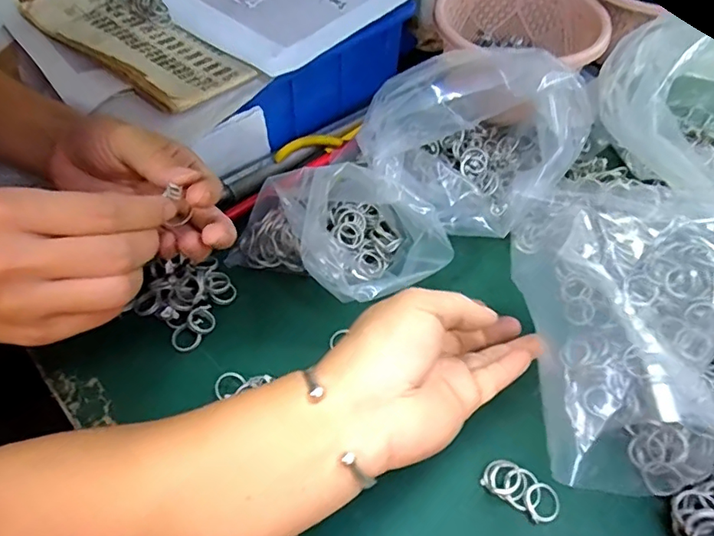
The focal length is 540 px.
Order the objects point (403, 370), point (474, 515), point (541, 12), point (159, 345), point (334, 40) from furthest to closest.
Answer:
point (541, 12) → point (334, 40) → point (159, 345) → point (474, 515) → point (403, 370)

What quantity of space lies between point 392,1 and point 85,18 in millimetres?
247

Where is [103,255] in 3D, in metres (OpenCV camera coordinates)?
(-0.111, -0.006, 0.234)

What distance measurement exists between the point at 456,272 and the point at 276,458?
232 millimetres

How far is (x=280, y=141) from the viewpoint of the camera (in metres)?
0.466

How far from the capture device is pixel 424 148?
0.446m

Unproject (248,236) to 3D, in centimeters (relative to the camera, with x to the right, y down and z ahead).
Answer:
(-8.3, -2.4, 40.7)

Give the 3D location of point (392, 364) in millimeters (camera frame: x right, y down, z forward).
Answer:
(16, 43, 237)

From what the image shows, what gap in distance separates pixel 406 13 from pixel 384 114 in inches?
5.61

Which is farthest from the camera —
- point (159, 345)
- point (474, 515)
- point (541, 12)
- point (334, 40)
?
point (541, 12)

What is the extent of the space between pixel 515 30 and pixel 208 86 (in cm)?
32.9

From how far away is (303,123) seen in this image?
48.0 cm

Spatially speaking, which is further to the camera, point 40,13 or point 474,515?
point 40,13

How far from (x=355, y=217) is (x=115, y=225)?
209 millimetres

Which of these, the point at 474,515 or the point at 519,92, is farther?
the point at 519,92

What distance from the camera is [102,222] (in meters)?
0.234

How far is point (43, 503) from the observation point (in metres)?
0.220

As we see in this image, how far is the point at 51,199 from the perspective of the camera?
0.229 m

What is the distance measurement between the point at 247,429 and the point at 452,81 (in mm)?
284

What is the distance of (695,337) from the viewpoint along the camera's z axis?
329 mm

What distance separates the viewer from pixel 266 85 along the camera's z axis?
40.5 centimetres

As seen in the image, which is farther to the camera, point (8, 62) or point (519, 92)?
point (8, 62)

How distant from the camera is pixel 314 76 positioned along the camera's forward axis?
450 millimetres
